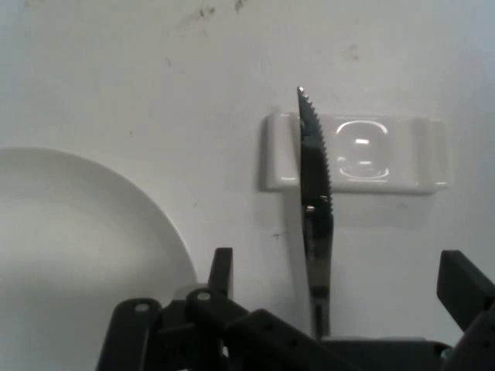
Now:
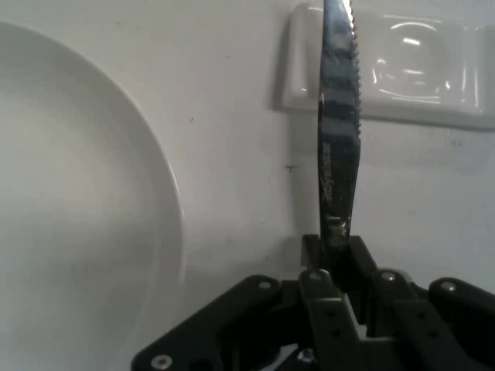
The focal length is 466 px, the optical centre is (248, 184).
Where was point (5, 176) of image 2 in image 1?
[46, 263]
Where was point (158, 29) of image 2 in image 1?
[165, 135]
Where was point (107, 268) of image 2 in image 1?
hidden
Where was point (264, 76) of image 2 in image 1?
[251, 166]
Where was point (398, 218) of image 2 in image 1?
[363, 268]
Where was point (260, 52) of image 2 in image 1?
[246, 148]
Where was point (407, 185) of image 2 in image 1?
[367, 242]
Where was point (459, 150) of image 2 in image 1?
[404, 212]
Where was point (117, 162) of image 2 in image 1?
[139, 244]
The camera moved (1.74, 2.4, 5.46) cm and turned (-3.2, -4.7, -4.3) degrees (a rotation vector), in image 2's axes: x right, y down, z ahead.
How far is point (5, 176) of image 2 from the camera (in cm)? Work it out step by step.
In image 1: (46, 263)
Lens distortion: small
With the camera's turn undone = (46, 263) rotated by (3.2, 4.7, 4.3) degrees = (87, 221)
Disparity in x = 87 - 5 = 82 px
Pixels from centre = 87 - 248 = -161 px
Depth = (focal length * move right - pixels from centre * move ahead) / disparity = (466 * 1.74 - (-161) * 5.46) / 82 = (810.84 - (-879.06)) / 82 = 1689.9 / 82 = 20.6 cm
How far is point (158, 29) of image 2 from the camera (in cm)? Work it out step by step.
In image 1: (165, 135)
Lens distortion: small
With the camera's turn undone = (165, 135) rotated by (3.2, 4.7, 4.3) degrees = (208, 105)
Disparity in y = 105 - 29 = 76 px
Pixels from centre = 105 - 184 = -79 px
Depth = (focal length * move down - pixels from centre * move ahead) / disparity = (466 * 2.4 - (-79) * 5.46) / 76 = (1118.4 - (-431.34)) / 76 = 1549.74 / 76 = 20.4 cm
